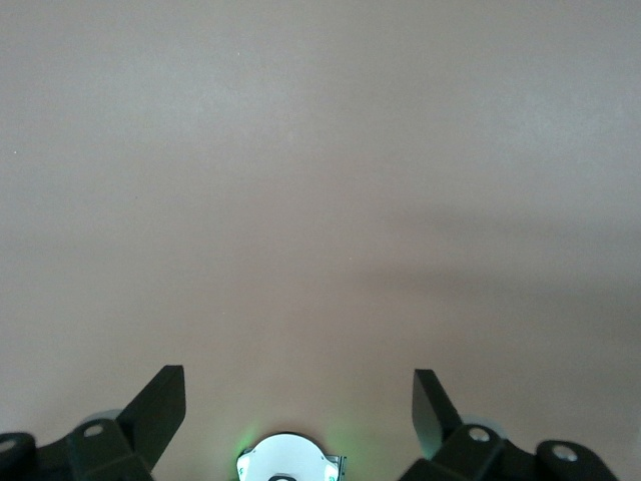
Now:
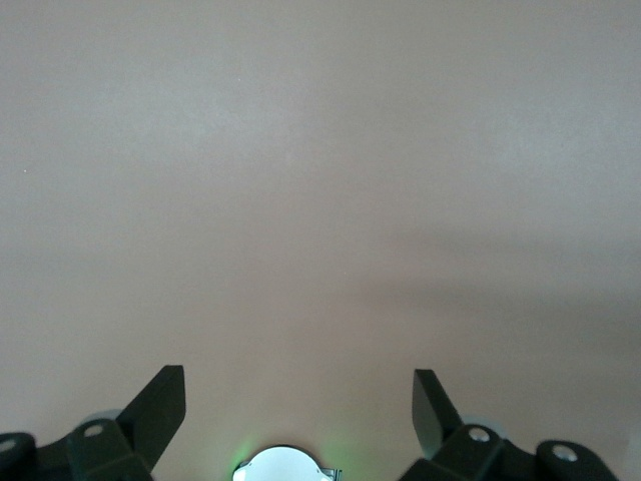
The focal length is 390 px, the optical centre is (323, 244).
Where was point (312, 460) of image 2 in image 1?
[317, 447]
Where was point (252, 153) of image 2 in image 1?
[254, 133]
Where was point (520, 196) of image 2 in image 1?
[535, 179]
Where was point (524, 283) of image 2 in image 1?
[537, 269]
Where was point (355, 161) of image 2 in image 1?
[361, 142]
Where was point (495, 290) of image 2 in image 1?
[506, 276]
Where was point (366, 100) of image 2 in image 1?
[373, 76]
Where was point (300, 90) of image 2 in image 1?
[304, 65]
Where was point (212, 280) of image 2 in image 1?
[213, 266]
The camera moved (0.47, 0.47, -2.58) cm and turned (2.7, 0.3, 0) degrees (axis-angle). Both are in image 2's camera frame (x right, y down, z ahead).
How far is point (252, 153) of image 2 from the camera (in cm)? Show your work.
In image 1: (254, 133)
Lens distortion: small
With the camera's turn undone = (254, 133) rotated by (-2.7, -0.3, 0) degrees = (253, 153)
Shift in x = 253 − 252 = 1 px, too small to triangulate
Depth by eye ≈ 61.5 cm
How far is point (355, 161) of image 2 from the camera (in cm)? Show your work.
In image 1: (361, 142)
Lens distortion: small
With the camera's turn undone = (361, 142) rotated by (-2.7, -0.3, 0) degrees = (359, 161)
Shift in x = 359 − 355 = 4 px, too small to triangulate
Depth by eye ≈ 61.3 cm
